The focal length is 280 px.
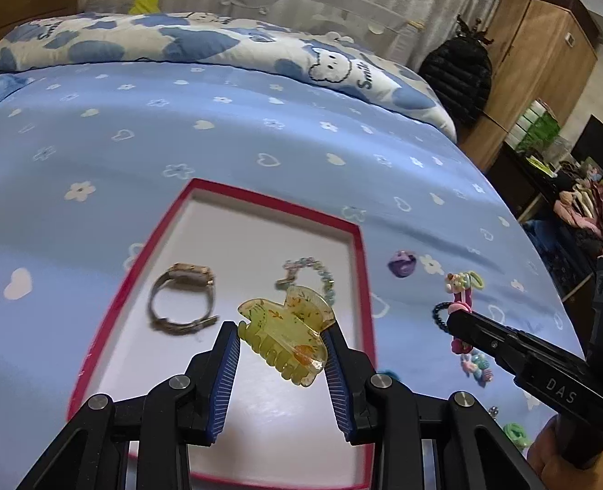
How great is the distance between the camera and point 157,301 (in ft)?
0.715

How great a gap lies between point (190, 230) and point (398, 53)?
1.663 metres

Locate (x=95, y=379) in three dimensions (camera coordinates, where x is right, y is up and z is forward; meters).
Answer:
(-0.147, -0.097, 0.146)

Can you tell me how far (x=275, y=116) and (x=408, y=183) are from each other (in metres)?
0.317

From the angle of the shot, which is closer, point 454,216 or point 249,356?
point 249,356

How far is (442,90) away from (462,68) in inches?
10.86

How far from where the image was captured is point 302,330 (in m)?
0.109

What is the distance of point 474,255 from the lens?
1.489ft

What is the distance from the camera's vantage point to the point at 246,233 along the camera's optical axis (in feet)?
1.022

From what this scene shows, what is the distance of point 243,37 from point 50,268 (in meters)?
0.939

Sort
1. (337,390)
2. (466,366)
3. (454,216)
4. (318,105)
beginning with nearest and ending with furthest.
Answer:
(337,390)
(466,366)
(454,216)
(318,105)

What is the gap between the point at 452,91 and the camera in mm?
1718

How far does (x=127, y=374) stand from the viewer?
0.165 metres

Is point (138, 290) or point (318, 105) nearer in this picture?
point (138, 290)

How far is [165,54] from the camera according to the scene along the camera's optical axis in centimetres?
66.8

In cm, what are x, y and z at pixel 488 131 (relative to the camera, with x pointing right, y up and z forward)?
(144.6, 87.2, 168.3)

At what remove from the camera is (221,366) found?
0.086 m
